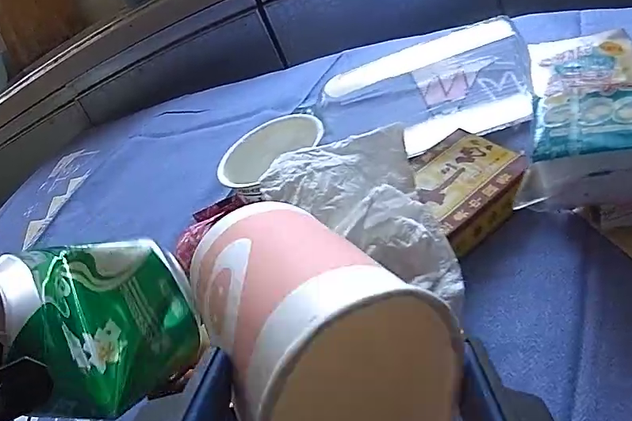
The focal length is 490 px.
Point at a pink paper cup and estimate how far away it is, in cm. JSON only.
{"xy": [329, 327], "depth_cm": 9.4}
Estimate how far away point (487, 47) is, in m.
0.259
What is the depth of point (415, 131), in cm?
33.4
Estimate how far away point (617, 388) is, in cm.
16.4
